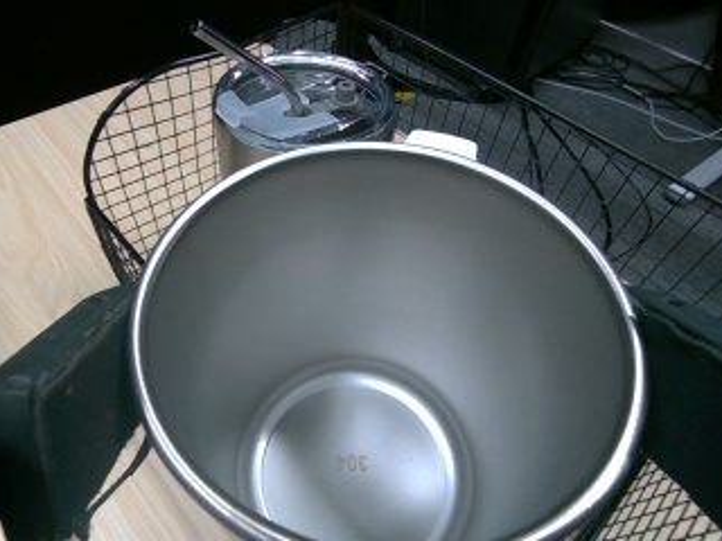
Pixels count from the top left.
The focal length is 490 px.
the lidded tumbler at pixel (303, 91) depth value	0.240 meters
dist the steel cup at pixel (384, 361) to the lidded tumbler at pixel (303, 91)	0.161 meters
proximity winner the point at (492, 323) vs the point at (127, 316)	the point at (127, 316)
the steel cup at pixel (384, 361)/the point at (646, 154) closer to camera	the steel cup at pixel (384, 361)
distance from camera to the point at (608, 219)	1.413 meters
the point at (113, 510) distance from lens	0.266 meters
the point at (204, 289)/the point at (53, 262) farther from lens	the point at (53, 262)
